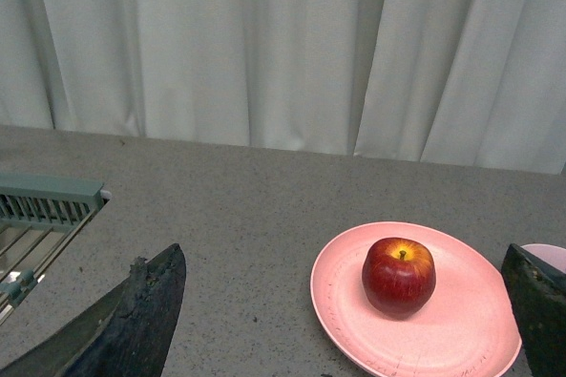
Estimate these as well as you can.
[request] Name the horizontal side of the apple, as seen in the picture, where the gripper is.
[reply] Left.
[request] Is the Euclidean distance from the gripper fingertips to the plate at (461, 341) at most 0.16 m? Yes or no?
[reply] No.
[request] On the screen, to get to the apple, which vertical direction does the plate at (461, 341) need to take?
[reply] Up.
